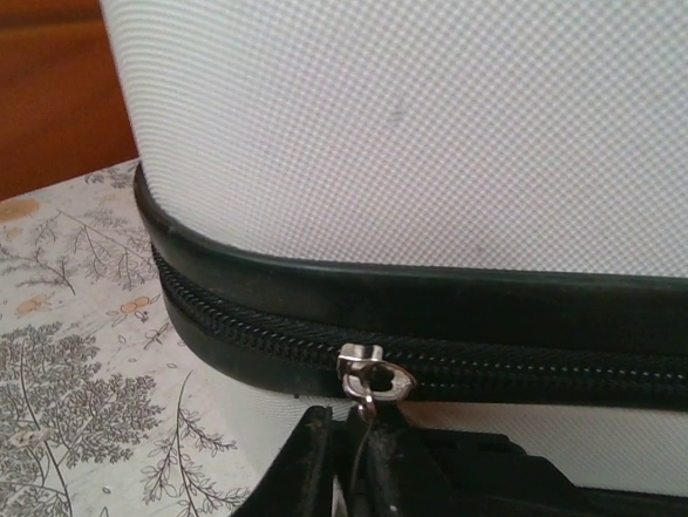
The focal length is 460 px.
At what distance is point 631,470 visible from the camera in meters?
0.099

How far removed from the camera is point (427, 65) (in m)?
0.062

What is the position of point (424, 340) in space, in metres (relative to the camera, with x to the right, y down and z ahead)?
(0.014, 0.014, 0.079)

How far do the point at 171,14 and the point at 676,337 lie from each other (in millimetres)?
91

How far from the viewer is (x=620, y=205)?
0.216ft

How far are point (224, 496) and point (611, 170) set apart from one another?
164mm

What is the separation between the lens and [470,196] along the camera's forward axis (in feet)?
0.226

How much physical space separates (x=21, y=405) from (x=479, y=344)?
0.216 m

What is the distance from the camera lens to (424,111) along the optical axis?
64mm

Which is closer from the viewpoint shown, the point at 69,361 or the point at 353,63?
the point at 353,63

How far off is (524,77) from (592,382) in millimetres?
50

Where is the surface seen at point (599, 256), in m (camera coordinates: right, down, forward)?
(0.039, 0.000, 0.069)

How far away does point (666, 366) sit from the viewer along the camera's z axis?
7.4 cm

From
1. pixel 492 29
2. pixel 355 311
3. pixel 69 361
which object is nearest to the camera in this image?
pixel 492 29

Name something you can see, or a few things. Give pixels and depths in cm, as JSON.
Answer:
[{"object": "silver slider", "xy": [374, 376], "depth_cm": 8.2}]

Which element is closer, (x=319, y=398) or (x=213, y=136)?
(x=213, y=136)

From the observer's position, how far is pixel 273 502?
55 millimetres

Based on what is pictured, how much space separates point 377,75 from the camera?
0.207 feet
